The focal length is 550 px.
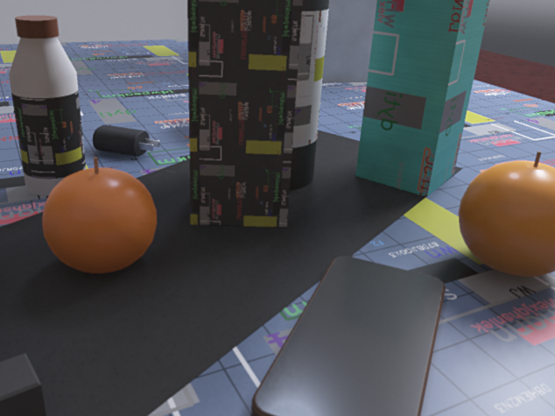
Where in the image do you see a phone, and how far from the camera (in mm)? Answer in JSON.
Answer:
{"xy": [356, 363], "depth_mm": 275}

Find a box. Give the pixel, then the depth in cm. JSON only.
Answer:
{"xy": [421, 72], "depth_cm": 44.8}

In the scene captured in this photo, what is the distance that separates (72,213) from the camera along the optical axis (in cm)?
31.2

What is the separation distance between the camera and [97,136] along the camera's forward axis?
1.741ft

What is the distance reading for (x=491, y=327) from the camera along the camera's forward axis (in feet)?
1.06

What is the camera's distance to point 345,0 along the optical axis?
81.7 centimetres

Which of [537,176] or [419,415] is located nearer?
[419,415]

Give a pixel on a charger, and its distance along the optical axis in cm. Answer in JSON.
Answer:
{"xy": [122, 140], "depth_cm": 52.4}

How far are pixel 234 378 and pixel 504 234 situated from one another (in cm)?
18.8

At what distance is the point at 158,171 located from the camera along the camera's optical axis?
50.4 cm

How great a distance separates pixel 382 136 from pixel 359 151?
28 millimetres

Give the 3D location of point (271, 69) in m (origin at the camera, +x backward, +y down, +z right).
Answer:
(-0.364, -0.093, -0.004)

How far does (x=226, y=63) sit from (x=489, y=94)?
619 millimetres

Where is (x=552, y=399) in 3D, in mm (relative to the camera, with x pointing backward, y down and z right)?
(-273, 94, 135)

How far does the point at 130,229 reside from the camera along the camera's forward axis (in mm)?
323

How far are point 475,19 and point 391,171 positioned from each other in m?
0.14

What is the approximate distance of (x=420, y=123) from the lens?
1.520 feet

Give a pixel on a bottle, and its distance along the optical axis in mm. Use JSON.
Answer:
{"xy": [45, 105], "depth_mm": 415}

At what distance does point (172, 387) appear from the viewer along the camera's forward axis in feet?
0.87

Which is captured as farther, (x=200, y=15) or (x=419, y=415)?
(x=200, y=15)
